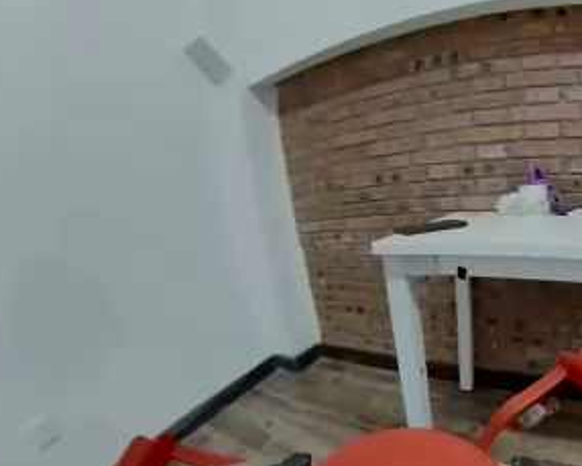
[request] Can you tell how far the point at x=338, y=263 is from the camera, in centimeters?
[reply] Looks like 144.8 centimeters.
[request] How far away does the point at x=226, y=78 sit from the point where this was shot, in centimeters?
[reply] It's roughly 147.2 centimeters from the lens.
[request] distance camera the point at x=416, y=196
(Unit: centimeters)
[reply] Close to 111.5 centimeters.
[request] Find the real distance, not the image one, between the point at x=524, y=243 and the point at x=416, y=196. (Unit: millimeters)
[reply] Approximately 738 millimeters.
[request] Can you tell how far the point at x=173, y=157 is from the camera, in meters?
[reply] Looks like 1.400 meters.
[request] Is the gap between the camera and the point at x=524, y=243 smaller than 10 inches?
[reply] No.
